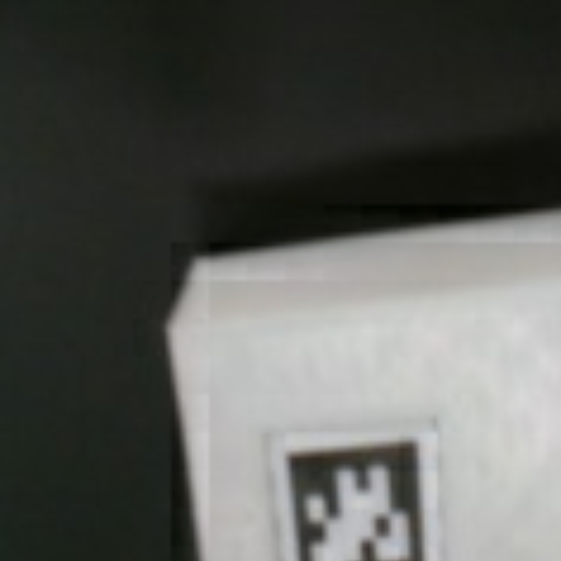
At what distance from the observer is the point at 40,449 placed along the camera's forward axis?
139mm

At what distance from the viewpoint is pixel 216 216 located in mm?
120

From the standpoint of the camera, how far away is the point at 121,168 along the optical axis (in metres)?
0.121

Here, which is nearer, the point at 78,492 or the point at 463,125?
the point at 463,125

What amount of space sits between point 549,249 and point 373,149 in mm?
27

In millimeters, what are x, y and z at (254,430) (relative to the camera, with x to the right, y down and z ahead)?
(-4, 12, 112)

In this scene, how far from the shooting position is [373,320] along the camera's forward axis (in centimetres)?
10.5

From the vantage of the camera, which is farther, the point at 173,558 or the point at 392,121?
the point at 173,558

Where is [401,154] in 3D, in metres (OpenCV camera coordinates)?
(0.018, -0.011, 0.111)

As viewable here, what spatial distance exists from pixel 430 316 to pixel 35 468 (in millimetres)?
76

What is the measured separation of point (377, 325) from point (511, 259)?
0.019 meters

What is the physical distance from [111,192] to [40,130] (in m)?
0.012

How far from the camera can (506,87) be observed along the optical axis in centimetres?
10.5

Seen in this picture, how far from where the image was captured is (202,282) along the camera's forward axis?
115 millimetres

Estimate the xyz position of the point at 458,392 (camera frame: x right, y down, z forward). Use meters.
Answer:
(0.025, 0.009, 0.104)

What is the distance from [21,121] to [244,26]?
0.122 ft

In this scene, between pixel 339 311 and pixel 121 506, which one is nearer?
pixel 339 311

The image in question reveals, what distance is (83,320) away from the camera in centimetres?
13.0

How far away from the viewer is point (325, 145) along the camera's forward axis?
113 millimetres

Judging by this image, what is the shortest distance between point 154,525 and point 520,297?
0.072m

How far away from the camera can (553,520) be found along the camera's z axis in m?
0.106
